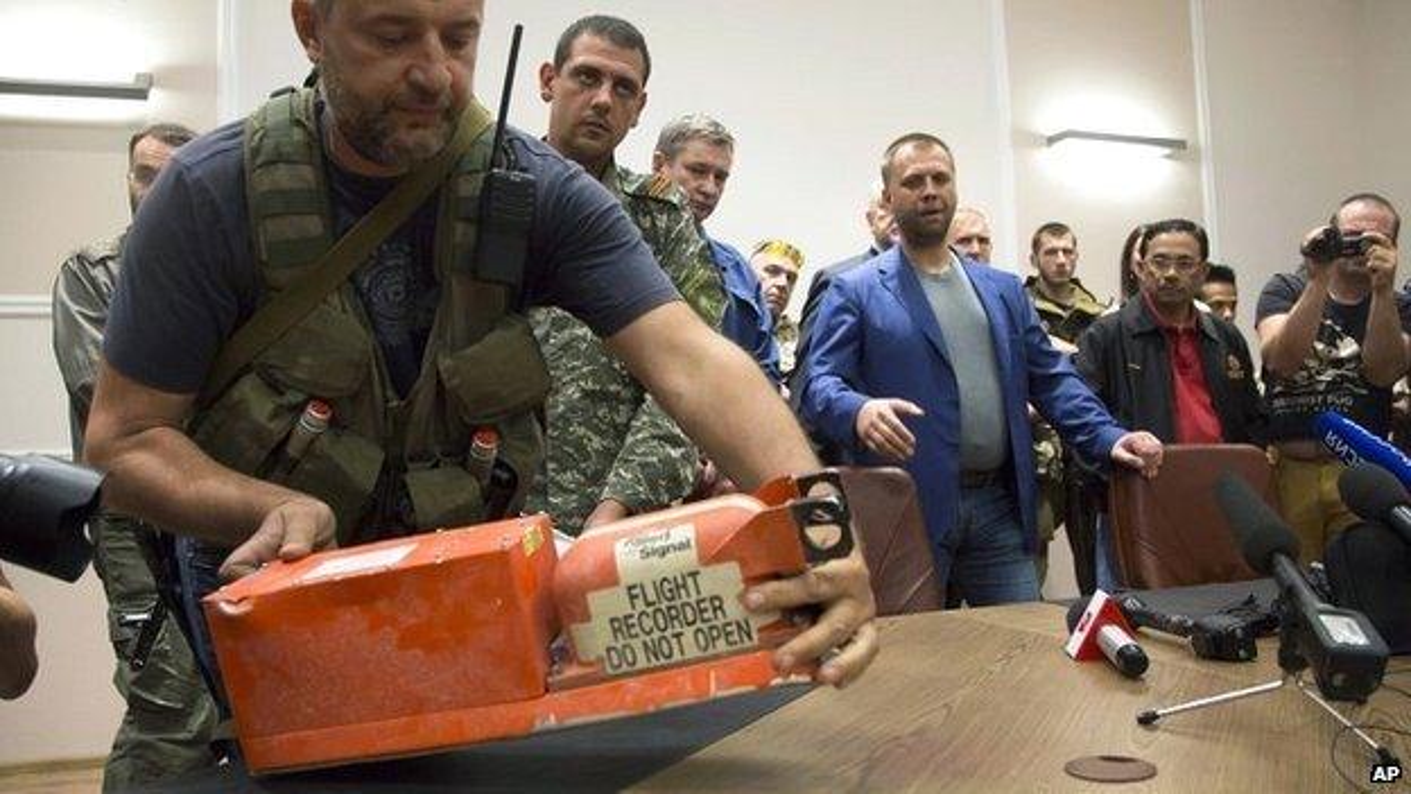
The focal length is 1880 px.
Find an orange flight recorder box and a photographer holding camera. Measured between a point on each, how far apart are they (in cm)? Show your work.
Orange flight recorder box: at (512, 625), depth ≈ 151.7 cm
Photographer holding camera: at (1332, 356), depth ≈ 411.4 cm
Difference in the image plane ≈ 155.2 cm
Depth difference = 411.4 - 151.7 = 259.7 cm
Distance = √(difference in the image plane² + depth difference²) = √(155.2² + 259.7²) = 302.5 cm
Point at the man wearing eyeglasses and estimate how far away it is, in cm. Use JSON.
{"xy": [1172, 358], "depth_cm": 407.1}
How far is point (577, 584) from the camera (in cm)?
152.5
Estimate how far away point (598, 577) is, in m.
1.51
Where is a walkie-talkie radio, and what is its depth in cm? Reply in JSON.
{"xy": [505, 202], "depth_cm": 195.5}
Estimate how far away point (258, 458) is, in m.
1.93
